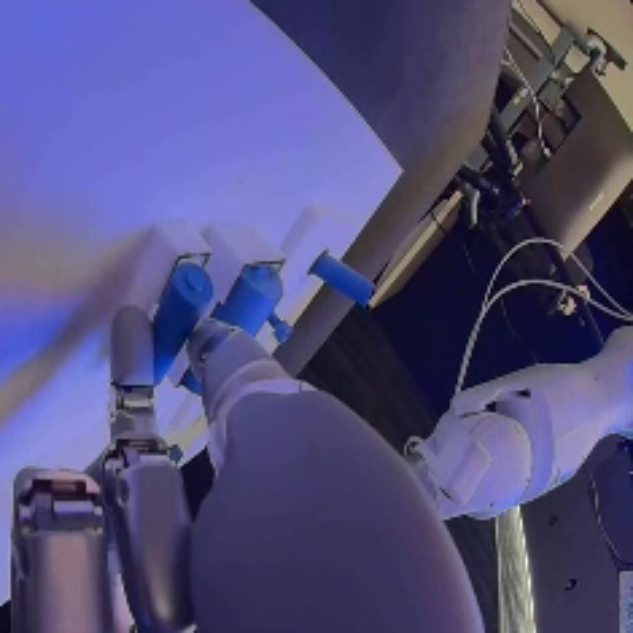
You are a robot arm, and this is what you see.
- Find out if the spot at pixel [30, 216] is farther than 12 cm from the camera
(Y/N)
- N
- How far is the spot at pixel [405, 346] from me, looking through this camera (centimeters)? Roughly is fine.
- roughly 284 cm
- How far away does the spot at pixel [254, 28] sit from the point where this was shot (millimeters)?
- roughly 97 mm
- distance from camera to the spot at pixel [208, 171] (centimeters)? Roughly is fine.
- roughly 12 cm
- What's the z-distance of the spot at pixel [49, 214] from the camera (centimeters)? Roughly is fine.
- roughly 7 cm
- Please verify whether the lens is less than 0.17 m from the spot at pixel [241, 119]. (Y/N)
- Y
